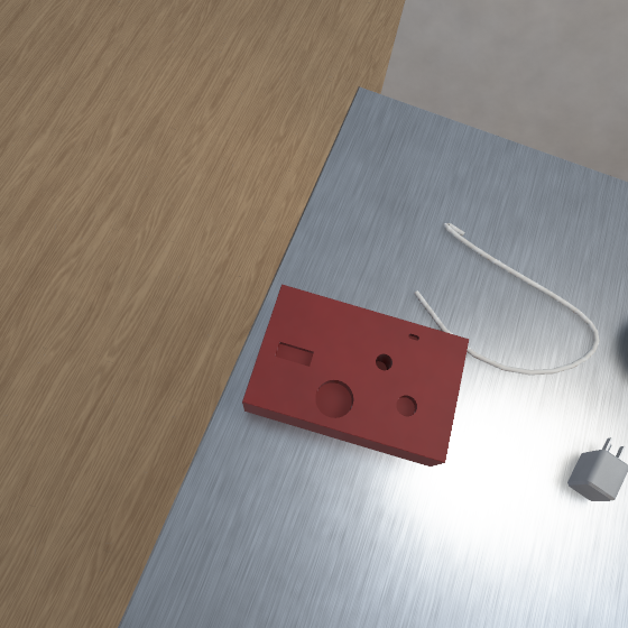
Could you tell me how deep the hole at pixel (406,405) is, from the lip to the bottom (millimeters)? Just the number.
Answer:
9
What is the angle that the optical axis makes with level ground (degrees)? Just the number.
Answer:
70
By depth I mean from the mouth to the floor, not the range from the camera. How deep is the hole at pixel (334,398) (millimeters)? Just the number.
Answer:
12
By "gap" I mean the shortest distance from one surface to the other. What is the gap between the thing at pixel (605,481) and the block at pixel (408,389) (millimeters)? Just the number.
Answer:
122
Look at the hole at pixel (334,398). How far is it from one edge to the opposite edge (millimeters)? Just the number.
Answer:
32
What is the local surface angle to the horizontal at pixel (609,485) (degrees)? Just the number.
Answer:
0
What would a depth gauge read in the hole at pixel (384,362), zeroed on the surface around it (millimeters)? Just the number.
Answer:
25
